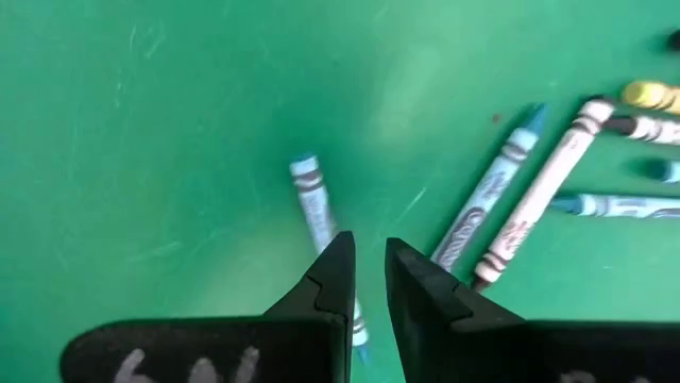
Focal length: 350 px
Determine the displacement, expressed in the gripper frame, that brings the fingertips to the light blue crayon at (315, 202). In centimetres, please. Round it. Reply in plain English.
2cm to the left, 1cm up and 1cm forward in the gripper frame.

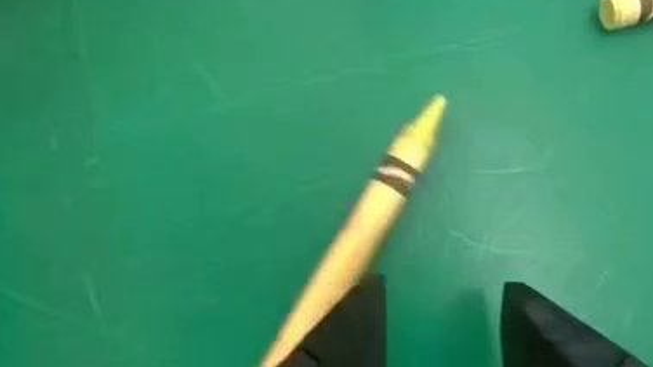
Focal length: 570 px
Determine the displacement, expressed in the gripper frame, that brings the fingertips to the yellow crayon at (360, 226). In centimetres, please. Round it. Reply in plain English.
2cm to the left, 1cm up and 2cm forward in the gripper frame.

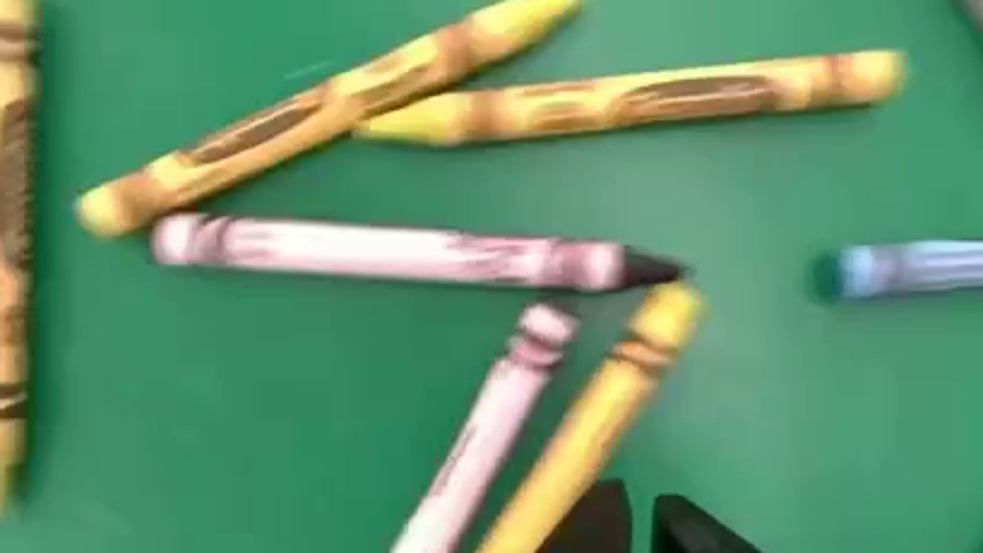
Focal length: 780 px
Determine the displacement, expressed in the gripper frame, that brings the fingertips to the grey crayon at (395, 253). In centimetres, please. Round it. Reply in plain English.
4cm to the left, 3cm up and 4cm forward in the gripper frame.

